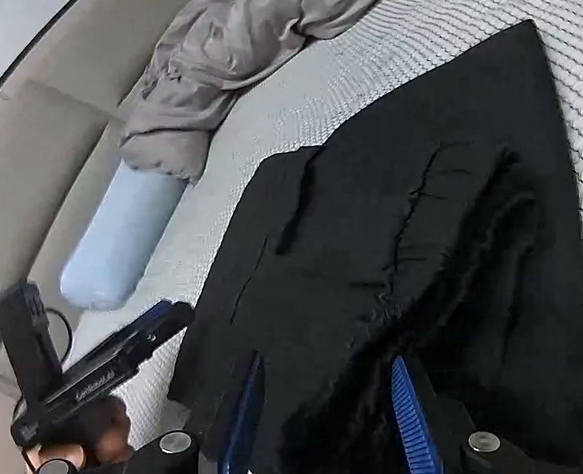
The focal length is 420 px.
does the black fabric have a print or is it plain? plain, no print
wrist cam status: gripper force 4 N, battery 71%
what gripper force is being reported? 4 N
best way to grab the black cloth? pinch a raised fold, lift gently
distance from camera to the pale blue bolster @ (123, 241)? 97.6 centimetres
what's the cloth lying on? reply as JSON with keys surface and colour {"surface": "padded fabric", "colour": "off-white"}
